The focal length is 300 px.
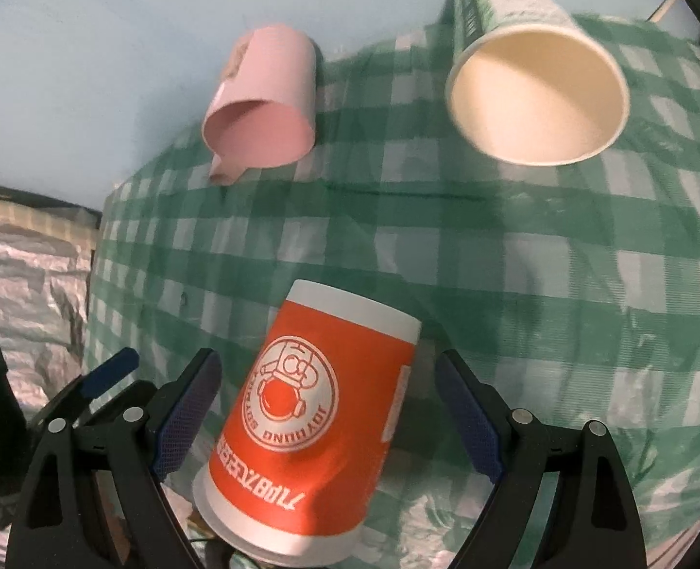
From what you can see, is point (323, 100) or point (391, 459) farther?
point (323, 100)

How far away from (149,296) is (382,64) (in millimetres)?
301

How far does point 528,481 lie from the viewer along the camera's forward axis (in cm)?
4.9

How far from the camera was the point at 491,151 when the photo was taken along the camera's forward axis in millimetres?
131

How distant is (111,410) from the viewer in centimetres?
9.6

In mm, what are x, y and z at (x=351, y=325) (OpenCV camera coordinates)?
(1, 13, 97)

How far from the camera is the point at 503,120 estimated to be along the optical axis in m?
0.13

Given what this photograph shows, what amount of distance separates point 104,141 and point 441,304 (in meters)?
0.44

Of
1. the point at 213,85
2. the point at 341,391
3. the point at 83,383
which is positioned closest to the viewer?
the point at 341,391

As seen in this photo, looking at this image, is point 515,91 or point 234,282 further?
point 234,282

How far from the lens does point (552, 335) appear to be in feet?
0.39

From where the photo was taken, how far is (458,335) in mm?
138

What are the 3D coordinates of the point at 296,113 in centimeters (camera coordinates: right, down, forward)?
(-2.9, -9.8, 14.9)

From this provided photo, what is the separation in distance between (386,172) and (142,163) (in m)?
0.38

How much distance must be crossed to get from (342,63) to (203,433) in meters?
0.32

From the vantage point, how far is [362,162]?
17.4 centimetres

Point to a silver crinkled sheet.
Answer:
(14,279)

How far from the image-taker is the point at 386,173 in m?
0.17
